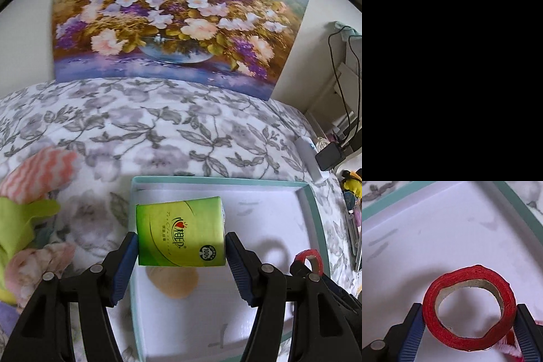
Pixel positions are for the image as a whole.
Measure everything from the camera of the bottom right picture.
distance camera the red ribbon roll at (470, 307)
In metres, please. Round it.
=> 0.16 metres.
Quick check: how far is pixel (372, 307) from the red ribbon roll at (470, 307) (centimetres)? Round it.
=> 9 centimetres.
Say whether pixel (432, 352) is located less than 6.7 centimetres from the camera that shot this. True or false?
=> False.
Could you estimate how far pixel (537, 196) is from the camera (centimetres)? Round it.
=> 19 centimetres.
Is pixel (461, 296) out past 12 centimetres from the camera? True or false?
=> True.
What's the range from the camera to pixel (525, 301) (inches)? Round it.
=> 6 inches.
